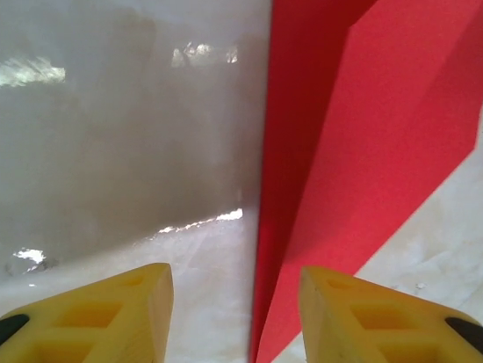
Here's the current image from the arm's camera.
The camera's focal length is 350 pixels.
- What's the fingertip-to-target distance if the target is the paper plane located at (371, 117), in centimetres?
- Approx. 7.3 cm.
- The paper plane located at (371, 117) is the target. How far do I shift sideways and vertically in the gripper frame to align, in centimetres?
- Right: 4.7 cm and up: 3.1 cm.
